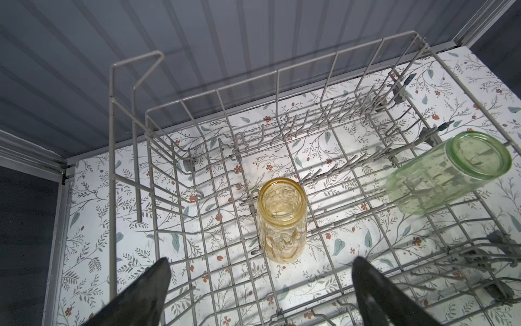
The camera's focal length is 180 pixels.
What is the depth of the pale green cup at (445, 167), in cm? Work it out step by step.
Real span ≈ 7.3 cm
Endpoints: (434, 147), (461, 197)
Span in the image = √((461 − 434)² + (197 − 147)²) = 57 px
Distance = focal length × real span / span in the image = 180 × 7.3 / 57 = 23.1 cm
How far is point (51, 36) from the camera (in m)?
0.280
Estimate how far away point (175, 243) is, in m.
0.377
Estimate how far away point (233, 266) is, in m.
0.354
